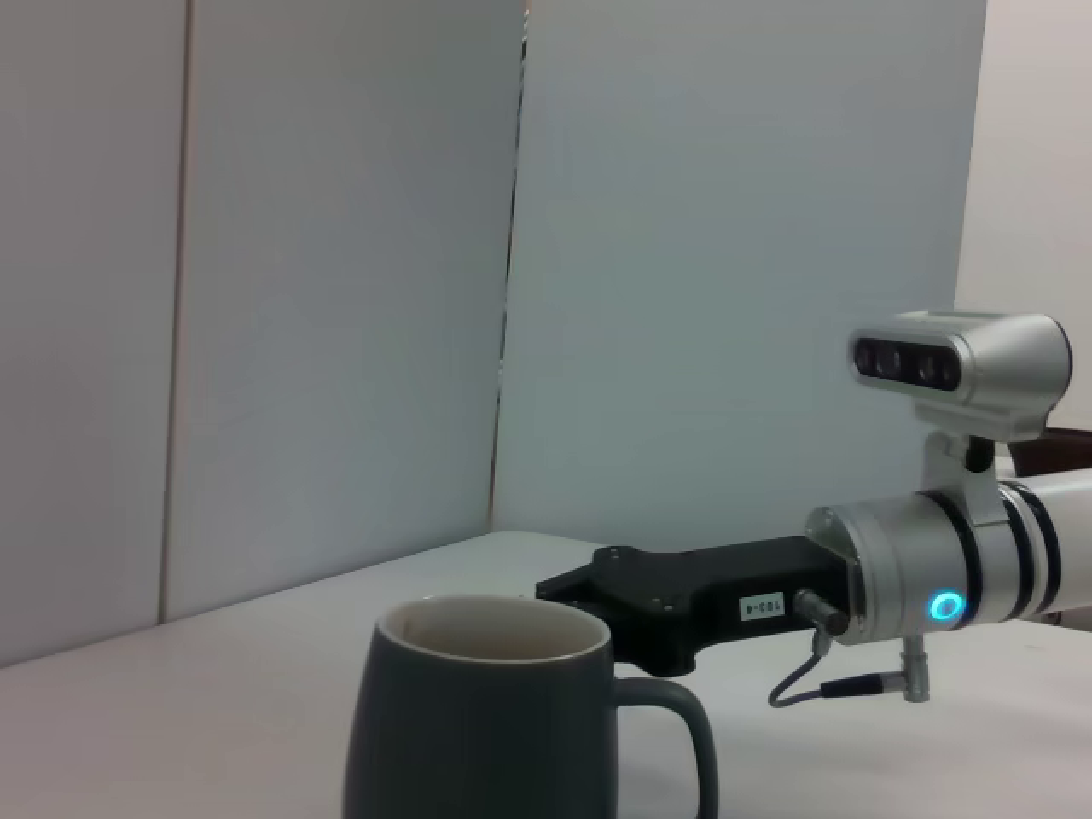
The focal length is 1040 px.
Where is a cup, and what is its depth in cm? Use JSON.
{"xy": [485, 710], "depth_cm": 28.7}
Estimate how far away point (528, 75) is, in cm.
92.4
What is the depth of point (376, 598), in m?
0.706
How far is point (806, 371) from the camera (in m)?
0.886
